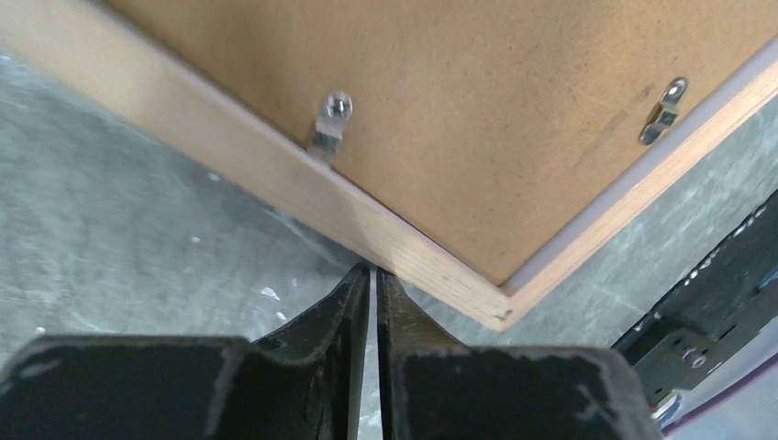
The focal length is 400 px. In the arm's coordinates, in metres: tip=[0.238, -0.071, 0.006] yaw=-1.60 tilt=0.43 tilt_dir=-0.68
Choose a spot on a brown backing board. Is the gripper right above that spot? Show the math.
Brown backing board: at (506, 89)
Spot straight below the gripper: (371, 268)
Gap right in the picture ≈ 0.041 m
Gap up in the picture ≈ 0.065 m
Picture right, in the arm's axes = (cos(yaw), sin(yaw)) = (cos(-1.60), sin(-1.60)) = (-0.029, -1.000)
Picture up, in the arm's axes = (-sin(yaw), cos(yaw)) = (1.000, -0.029)
Move = gap right × picture right + gap up × picture up = 0.041 × (-0.029, -1.000) + 0.065 × (1.000, -0.029) = (0.064, -0.043) m
Goal = tip + move = (0.238, -0.071) + (0.064, -0.043) = (0.302, -0.114) m
Distance to move = √(0.064² + (-0.043)²) = 0.077 m
Lined up (within 0.02 m)? 0.077 ≥ 0.02, so no
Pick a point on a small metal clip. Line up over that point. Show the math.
Small metal clip: at (662, 115)
Spot straight below the gripper: (371, 268)
Gap right in the picture ≈ 0.105 m
Gap up in the picture ≈ 0.054 m
Picture right, in the arm's axes = (cos(yaw), sin(yaw)) = (cos(-1.60), sin(-1.60)) = (-0.029, -1.000)
Picture up, in the arm's axes = (-sin(yaw), cos(yaw)) = (1.000, -0.029)
Move = gap right × picture right + gap up × picture up = 0.105 × (-0.029, -1.000) + 0.054 × (1.000, -0.029) = (0.051, -0.107) m
Goal = tip + move = (0.238, -0.071) + (0.051, -0.107) = (0.289, -0.178) m
Distance to move = √(0.051² + (-0.107)²) = 0.119 m
Lined up before the move (within 0.02 m)? 0.119 ≥ 0.02, so no
